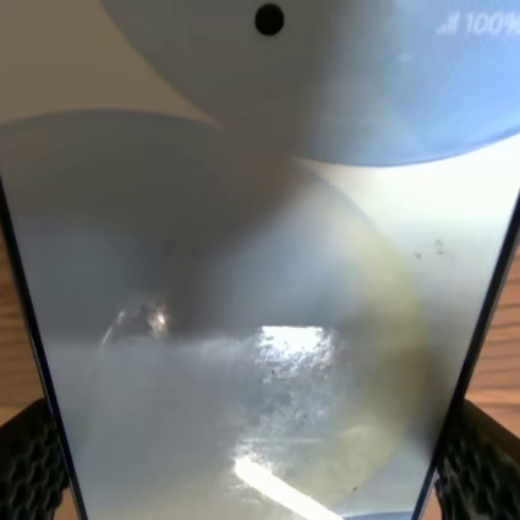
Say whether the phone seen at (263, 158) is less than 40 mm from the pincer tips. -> No.
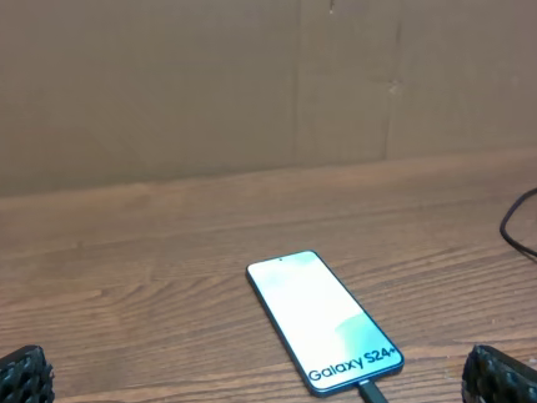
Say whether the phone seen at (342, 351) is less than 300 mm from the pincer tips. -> Yes.
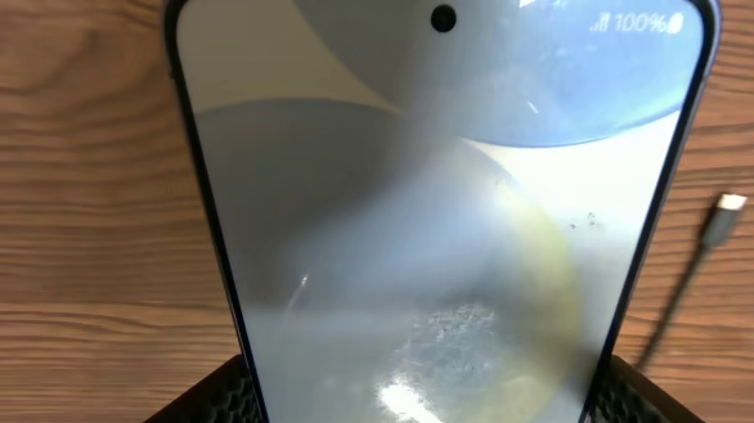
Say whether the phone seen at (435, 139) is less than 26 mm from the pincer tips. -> No.
